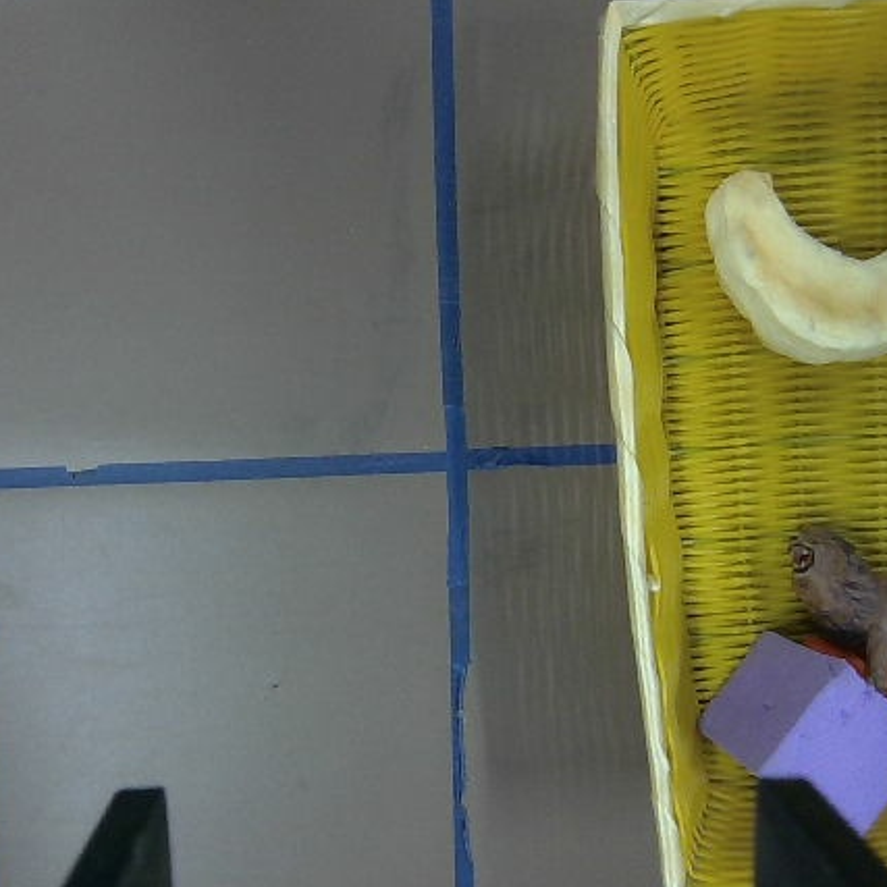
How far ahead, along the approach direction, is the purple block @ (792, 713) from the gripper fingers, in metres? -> ~0.241 m.
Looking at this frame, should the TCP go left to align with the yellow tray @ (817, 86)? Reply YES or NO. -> NO.
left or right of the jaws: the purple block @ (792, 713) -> Right.
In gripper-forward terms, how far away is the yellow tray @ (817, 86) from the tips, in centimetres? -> ~29.9 cm.
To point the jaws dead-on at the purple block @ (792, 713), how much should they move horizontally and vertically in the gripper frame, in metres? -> Right by 0.158 m, then down by 0.076 m.
